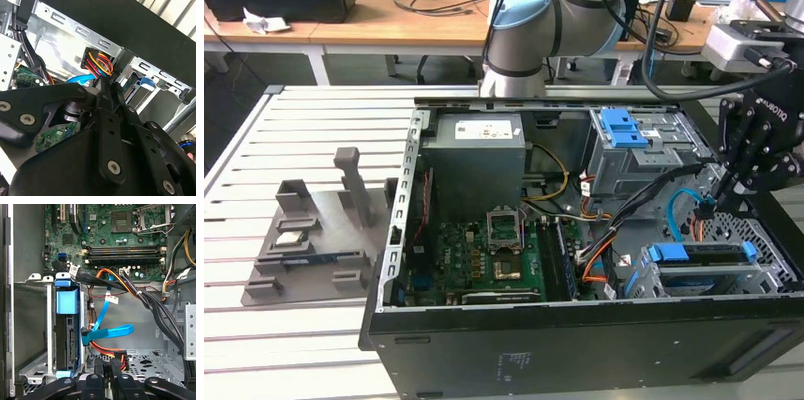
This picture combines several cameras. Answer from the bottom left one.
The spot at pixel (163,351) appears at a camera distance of 33.1 centimetres.
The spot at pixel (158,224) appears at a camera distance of 31.8 centimetres.
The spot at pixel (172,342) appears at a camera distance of 30.2 centimetres.
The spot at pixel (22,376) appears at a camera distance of 18.6 centimetres.
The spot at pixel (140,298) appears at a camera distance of 26.3 centimetres.
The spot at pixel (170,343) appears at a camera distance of 31.1 centimetres.
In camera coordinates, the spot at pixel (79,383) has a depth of 10.9 centimetres.
